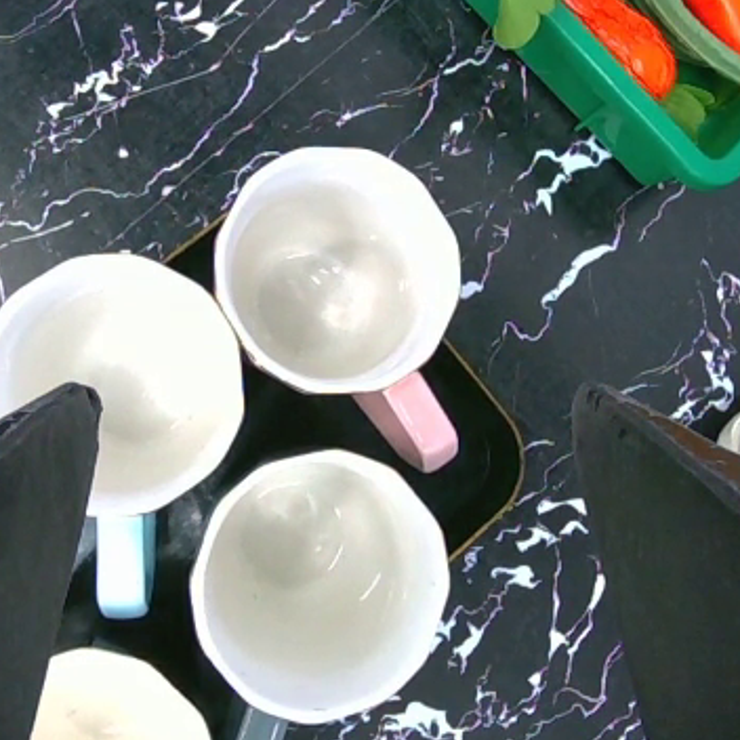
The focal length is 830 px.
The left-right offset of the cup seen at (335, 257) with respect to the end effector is 0.2cm to the left.
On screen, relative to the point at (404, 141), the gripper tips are lower.
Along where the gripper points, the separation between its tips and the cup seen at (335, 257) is 12.0cm.
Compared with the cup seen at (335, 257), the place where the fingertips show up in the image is lower.
